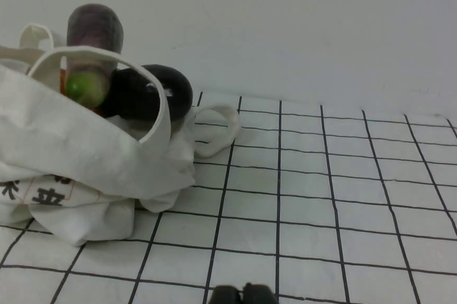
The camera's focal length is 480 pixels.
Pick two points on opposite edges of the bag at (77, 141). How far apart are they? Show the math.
Actual size ≈ 13.1 cm
Edges: (43, 225), (115, 53)
Apparent size = √((115 − 43)² + (225 − 53)²) = 186 px
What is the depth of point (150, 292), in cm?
32.7
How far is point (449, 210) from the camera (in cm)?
43.5
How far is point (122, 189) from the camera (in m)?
0.31
